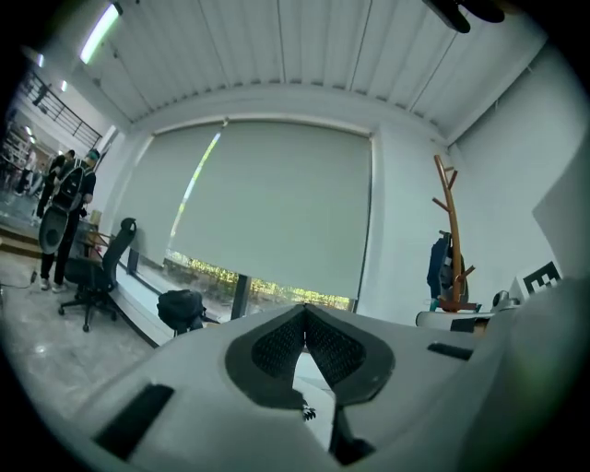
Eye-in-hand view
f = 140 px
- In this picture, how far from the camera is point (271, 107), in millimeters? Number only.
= 1185
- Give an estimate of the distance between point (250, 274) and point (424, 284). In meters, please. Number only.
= 1.264
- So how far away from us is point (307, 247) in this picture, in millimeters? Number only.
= 1018
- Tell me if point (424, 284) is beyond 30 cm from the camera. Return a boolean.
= True
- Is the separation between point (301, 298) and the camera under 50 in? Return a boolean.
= True
